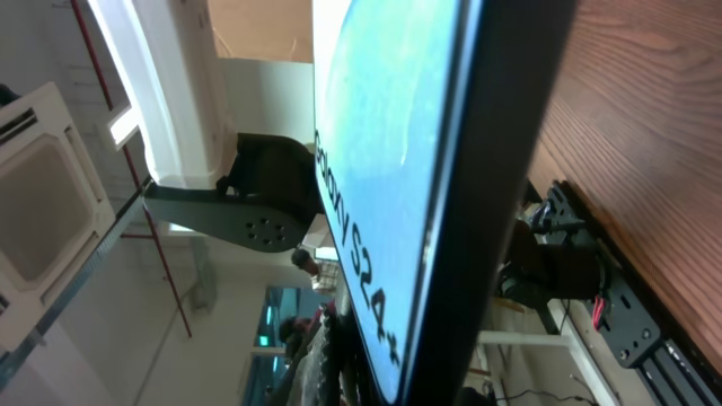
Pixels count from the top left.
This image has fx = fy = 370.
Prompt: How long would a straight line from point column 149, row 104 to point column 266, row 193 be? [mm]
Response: 102

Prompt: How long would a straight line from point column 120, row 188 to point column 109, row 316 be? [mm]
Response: 944

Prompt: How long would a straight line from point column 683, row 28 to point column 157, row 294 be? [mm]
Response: 3757

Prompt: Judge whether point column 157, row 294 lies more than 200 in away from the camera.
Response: No.

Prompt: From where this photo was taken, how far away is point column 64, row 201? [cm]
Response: 172.8

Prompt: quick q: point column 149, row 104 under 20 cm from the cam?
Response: No.

